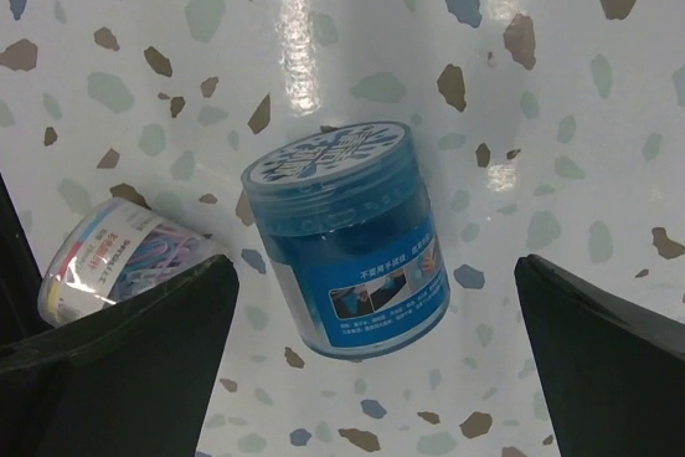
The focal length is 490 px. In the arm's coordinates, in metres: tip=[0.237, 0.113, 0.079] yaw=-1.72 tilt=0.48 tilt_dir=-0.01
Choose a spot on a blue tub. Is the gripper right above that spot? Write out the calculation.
Blue tub: at (350, 236)
Going straight down, the gripper lands at: (376, 248)
Offset right in the image ≈ -0.009 m
Offset up in the image ≈ 0.005 m
Image right, in the arm's axes = (cos(yaw), sin(yaw)) = (cos(-1.72), sin(-1.72)) = (-0.149, -0.989)
Image up, in the arm's axes = (-sin(yaw), cos(yaw)) = (0.989, -0.149)
Move = offset right · image right + offset up · image up = -0.009 · (-0.149, -0.989) + 0.005 · (0.989, -0.149) = (0.006, 0.008) m
Target = tip + move = (0.237, 0.113) + (0.006, 0.008) = (0.243, 0.121) m
Length of the move = √(0.006² + 0.008²) = 0.010 m
Lined up (within 0.02 m)? 0.010 < 0.02, so yes
